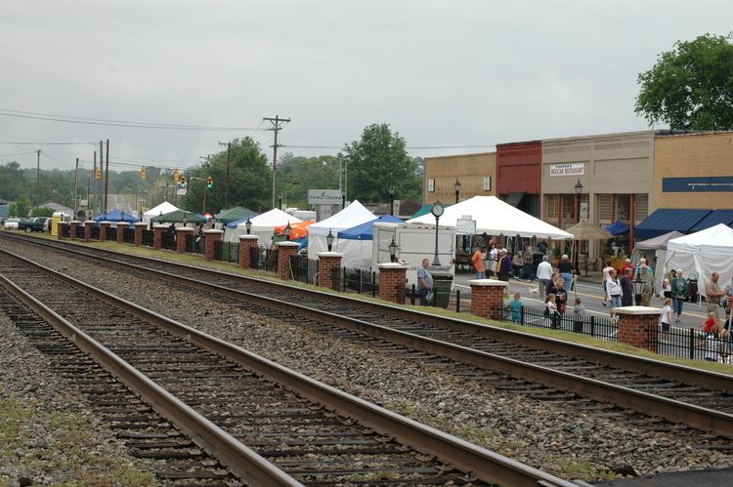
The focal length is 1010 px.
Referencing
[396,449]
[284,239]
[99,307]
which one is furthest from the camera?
[284,239]

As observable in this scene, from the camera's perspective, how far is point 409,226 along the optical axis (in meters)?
32.8

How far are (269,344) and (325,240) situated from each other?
2133 cm

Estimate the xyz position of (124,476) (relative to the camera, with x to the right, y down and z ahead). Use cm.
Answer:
(-194, 187, 809)

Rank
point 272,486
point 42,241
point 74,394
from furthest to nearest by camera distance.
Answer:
point 42,241 > point 74,394 > point 272,486

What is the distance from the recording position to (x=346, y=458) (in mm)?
8750

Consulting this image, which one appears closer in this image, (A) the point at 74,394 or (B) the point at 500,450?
(B) the point at 500,450

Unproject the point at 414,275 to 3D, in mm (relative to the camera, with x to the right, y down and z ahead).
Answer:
(1504, 1003, 31391)

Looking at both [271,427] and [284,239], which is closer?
[271,427]

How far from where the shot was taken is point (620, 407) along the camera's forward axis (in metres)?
11.7

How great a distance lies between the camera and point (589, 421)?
428 inches

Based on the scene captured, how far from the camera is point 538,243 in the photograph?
49.6 metres

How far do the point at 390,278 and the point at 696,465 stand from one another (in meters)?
18.7

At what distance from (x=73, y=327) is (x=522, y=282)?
25333 millimetres

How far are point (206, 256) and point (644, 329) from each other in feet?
105

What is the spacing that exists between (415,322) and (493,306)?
331 cm

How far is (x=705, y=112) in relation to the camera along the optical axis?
7394 centimetres

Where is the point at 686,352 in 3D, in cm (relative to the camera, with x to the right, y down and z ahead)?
(597, 204, 1883)

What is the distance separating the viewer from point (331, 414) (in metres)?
10.7

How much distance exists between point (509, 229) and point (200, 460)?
28.9m

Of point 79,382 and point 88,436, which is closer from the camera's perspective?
point 88,436

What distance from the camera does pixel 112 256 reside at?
4875 centimetres

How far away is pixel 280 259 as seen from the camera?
121 ft
